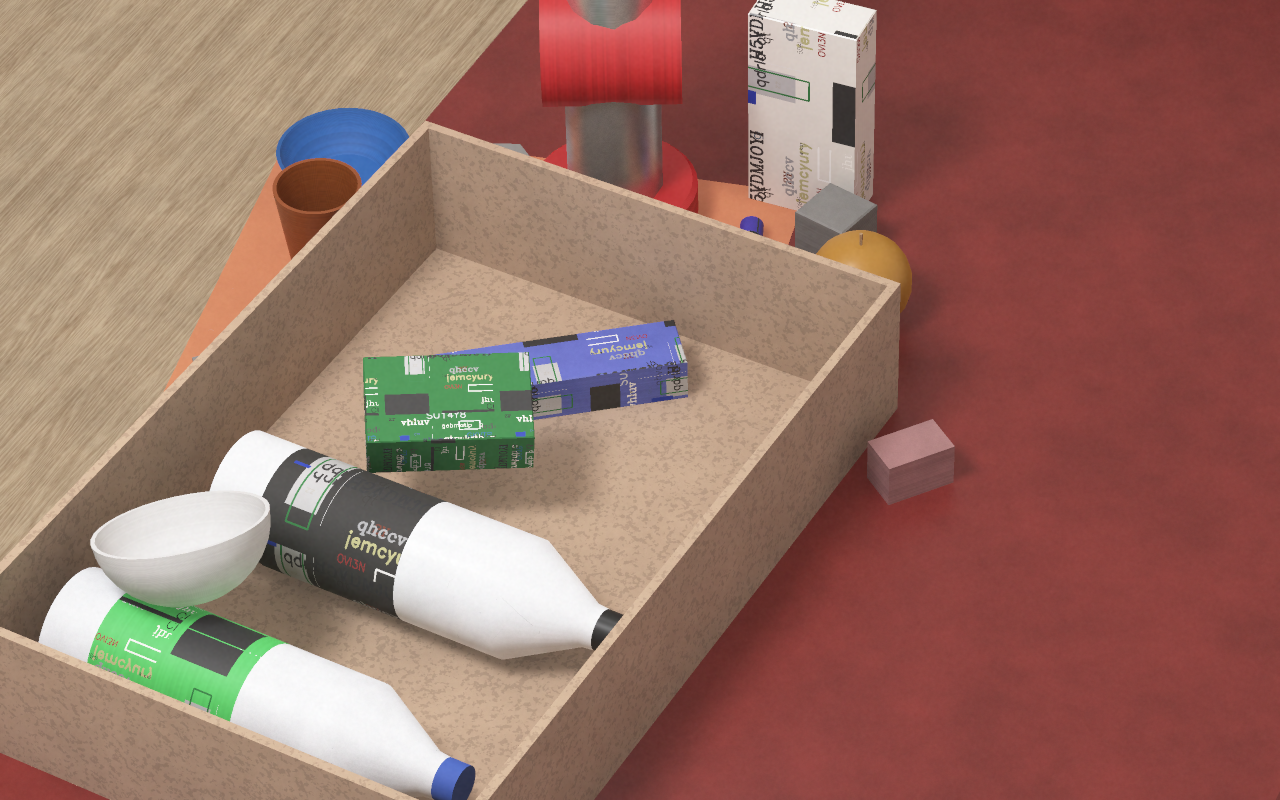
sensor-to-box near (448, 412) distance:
303cm.
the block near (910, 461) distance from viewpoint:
309cm.
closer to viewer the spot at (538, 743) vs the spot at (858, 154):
The spot at (538, 743).
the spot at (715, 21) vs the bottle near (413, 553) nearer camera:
The bottle near (413, 553).
